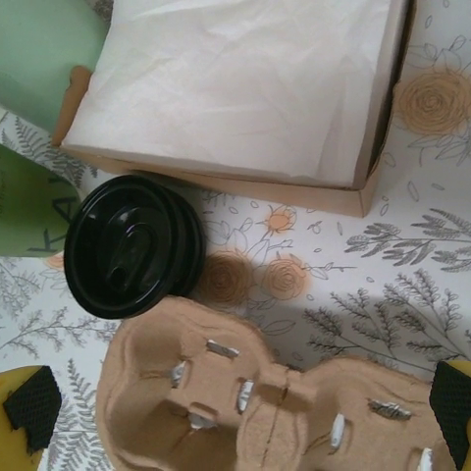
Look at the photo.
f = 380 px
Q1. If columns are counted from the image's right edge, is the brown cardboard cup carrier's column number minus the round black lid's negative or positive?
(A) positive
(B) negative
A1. (B) negative

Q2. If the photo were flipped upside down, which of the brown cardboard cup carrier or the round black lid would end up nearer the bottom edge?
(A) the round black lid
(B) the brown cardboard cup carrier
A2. (A) the round black lid

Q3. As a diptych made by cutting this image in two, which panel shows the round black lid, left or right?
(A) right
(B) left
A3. (B) left

